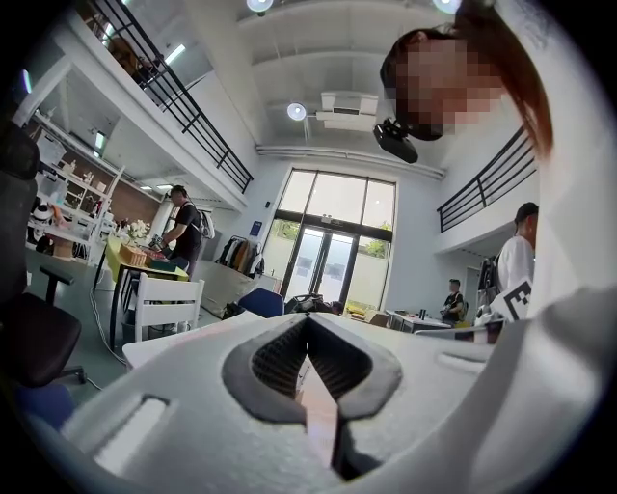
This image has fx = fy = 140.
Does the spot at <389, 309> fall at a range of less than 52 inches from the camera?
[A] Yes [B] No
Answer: B
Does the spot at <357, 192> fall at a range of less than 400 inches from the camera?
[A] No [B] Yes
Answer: B
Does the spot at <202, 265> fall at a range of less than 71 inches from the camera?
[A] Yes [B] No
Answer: B
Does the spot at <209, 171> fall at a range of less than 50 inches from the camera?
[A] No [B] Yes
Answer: A
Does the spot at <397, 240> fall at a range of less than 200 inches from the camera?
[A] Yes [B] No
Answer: A
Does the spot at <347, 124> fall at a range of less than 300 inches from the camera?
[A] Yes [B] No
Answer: A
